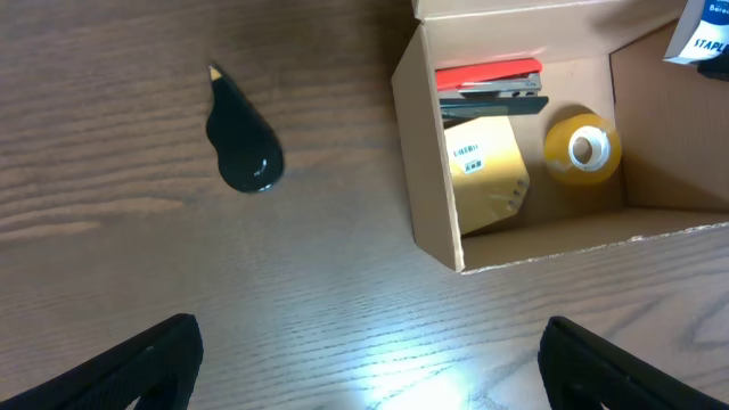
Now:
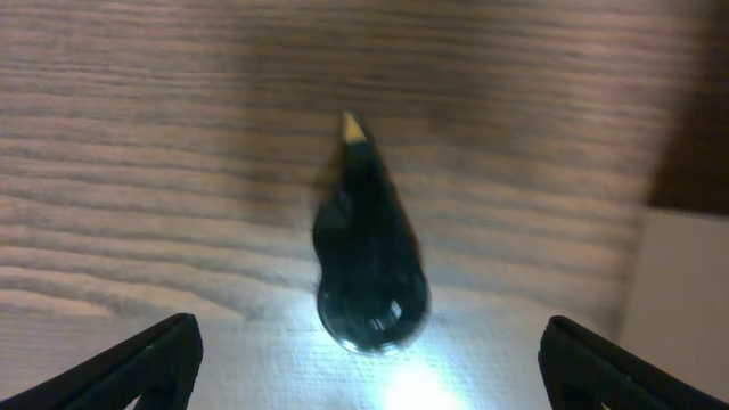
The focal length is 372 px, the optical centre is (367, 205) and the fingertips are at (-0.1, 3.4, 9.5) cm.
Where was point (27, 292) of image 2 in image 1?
[44, 225]
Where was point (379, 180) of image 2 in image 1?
[241, 102]
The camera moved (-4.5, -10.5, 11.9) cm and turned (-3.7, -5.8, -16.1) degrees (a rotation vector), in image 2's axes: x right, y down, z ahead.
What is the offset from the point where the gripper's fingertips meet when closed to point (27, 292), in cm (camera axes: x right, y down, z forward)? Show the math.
Same point in image 1: (44, 225)
Lens distortion: small
With the camera's turn undone = (44, 225) rotated by (3.7, 5.8, 16.1) degrees = (113, 122)
Parallax in y = 122 − 292 = -170 px
Pixels from centre = 122 − 205 = -83 px
Depth = (focal length × move down − pixels from centre × move ahead) / parallax = (372 × (-10.5) − (-83) × 11.9) / (-170) = (-3906 − (-987.7)) / (-170) = -2918.3 / (-170) = 17.2 cm
Right of the camera ≈ -16.0 cm
Down from the camera ≈ 4.1 cm
Offset = (right, down, depth) − fingertips = (-16.0, 4.1, 17.2) − (-0.1, 3.4, 9.5) = (-15.9, 0.7, 7.7) cm
Between the fingers? no
